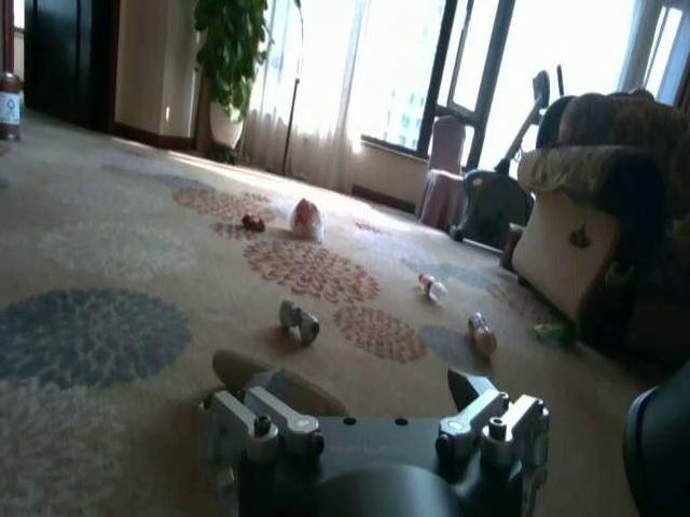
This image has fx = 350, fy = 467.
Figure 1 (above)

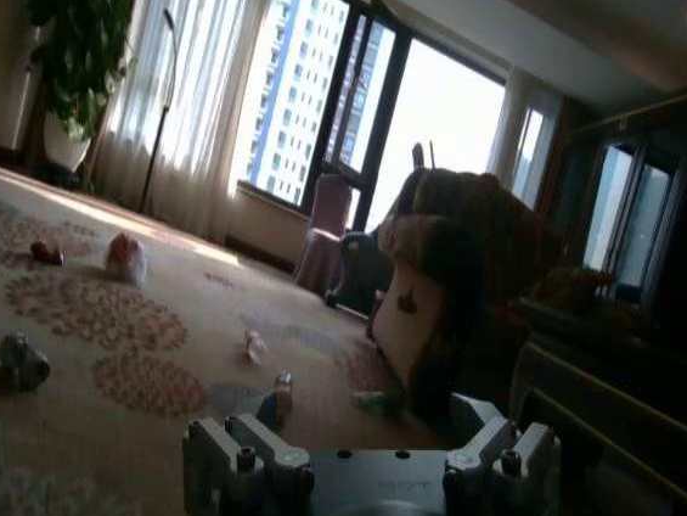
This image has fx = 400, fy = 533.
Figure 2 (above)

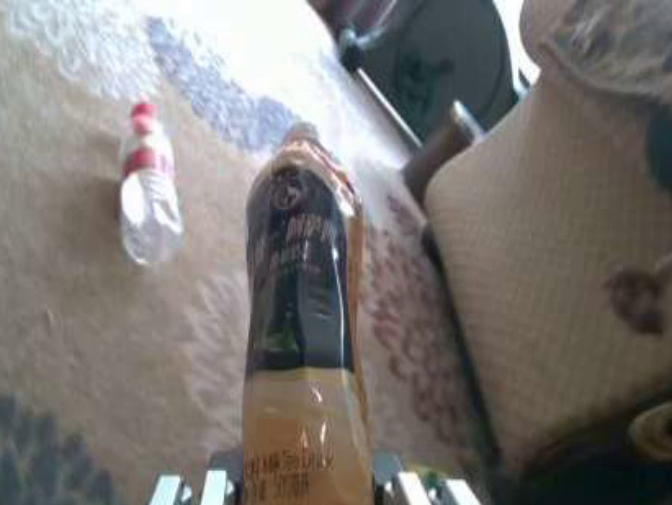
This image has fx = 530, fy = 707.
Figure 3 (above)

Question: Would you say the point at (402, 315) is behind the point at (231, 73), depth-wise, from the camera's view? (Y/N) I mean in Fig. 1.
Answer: N

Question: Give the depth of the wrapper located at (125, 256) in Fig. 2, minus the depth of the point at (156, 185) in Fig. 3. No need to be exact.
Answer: 117 centimeters

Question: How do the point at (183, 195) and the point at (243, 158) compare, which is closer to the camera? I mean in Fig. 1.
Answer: the point at (183, 195)

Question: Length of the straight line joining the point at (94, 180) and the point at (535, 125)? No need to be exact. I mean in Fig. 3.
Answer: 113 centimeters

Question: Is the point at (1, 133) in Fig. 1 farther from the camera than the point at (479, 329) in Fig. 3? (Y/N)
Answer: Y

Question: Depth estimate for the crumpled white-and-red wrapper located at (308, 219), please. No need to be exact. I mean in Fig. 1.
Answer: 180 centimeters

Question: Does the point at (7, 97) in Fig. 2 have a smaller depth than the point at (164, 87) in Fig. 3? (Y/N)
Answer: N

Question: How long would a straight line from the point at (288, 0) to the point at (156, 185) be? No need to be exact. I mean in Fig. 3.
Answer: 166 centimeters

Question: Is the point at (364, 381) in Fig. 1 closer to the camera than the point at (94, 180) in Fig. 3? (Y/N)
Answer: N

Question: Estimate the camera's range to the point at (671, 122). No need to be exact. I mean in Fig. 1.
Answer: 193 centimeters

